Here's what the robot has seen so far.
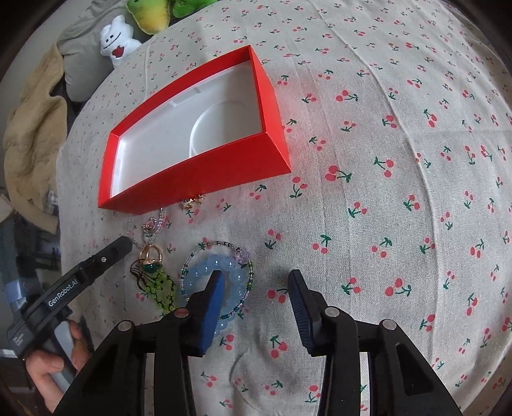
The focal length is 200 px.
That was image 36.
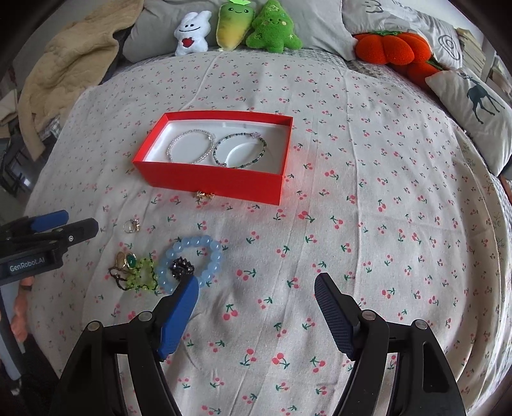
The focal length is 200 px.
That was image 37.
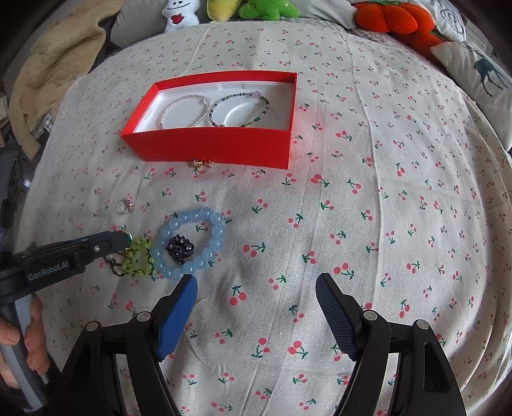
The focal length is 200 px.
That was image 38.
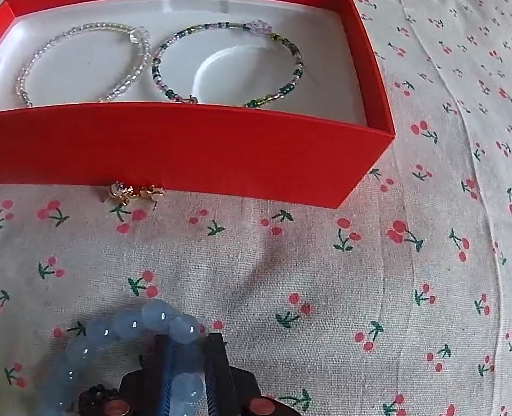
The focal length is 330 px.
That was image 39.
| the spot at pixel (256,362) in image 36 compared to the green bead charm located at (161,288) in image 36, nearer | the spot at pixel (256,362) in image 36 |
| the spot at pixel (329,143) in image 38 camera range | 19 centimetres |
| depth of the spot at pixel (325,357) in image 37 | 15 centimetres |
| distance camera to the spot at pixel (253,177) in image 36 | 14 centimetres |
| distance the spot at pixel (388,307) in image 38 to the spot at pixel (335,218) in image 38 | 10 centimetres |
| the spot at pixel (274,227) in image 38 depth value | 17 centimetres |
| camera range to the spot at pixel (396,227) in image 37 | 20 centimetres |
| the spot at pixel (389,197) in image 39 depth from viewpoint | 15 centimetres |
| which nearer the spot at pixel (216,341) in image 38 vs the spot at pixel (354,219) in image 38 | the spot at pixel (216,341) in image 38 |
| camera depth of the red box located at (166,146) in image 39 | 11 centimetres |
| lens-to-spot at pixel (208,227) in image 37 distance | 21 centimetres |
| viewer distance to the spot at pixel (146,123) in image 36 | 15 centimetres |
